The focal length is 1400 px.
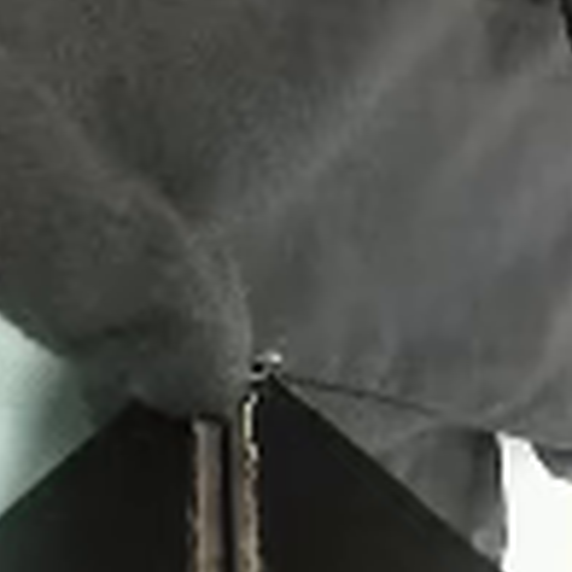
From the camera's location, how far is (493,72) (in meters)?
0.264

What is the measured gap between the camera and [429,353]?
281mm

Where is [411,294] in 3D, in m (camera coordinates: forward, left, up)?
(0.270, -0.024, -0.002)

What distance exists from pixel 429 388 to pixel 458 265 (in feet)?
0.084

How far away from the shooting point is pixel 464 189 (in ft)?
0.891

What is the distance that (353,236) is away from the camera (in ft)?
0.815

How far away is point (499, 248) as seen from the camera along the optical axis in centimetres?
28.8

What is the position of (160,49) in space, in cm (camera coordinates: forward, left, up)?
(19.2, 1.7, 3.3)

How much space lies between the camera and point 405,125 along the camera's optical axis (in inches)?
9.81

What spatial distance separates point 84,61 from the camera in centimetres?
18.4

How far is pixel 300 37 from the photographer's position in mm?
208

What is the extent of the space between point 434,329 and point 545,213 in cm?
3.9

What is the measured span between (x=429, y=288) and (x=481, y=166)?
1.02 inches

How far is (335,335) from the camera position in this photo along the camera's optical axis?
0.254m

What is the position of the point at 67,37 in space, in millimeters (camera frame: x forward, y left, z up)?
(180, 28, 32)

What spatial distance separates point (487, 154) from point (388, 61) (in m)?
0.054

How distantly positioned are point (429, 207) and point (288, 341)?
1.63 inches
